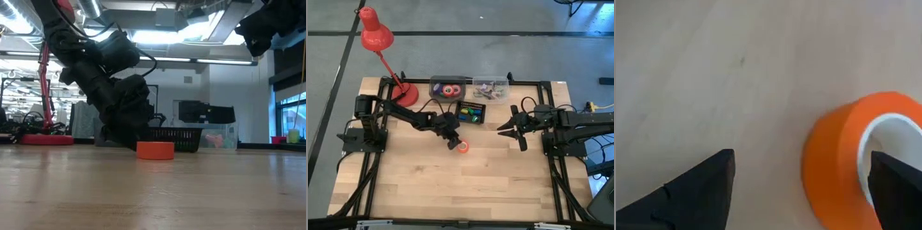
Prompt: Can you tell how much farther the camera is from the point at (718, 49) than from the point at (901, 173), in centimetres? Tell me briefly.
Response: by 3.7 cm

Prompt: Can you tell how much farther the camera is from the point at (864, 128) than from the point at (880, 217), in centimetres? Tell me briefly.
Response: by 2.1 cm

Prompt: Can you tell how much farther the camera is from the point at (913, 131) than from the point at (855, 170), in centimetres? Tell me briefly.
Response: by 2.1 cm

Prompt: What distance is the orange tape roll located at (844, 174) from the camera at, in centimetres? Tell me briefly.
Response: Approximately 10.7 cm.

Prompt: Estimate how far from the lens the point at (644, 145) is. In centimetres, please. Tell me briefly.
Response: Roughly 10.3 cm from the viewpoint.

